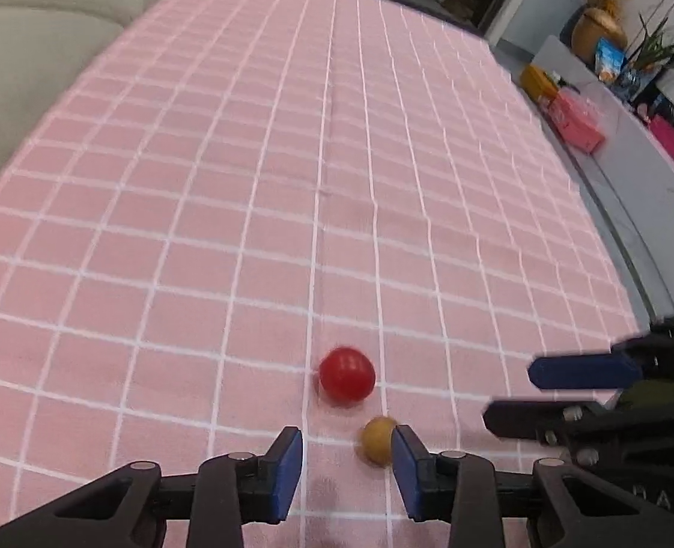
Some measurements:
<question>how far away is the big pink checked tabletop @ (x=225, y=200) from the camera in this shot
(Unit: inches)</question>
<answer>Around 11.9 in.</answer>
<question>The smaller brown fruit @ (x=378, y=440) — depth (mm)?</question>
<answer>Around 207 mm.</answer>
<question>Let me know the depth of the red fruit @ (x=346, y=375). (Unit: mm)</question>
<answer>Around 225 mm.</answer>
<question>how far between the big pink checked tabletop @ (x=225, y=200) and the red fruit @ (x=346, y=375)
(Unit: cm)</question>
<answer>Around 15.3 cm.</answer>
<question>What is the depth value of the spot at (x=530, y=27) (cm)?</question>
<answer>Around 229.1 cm.</answer>
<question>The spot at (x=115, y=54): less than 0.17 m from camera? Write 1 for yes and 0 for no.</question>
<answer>0</answer>
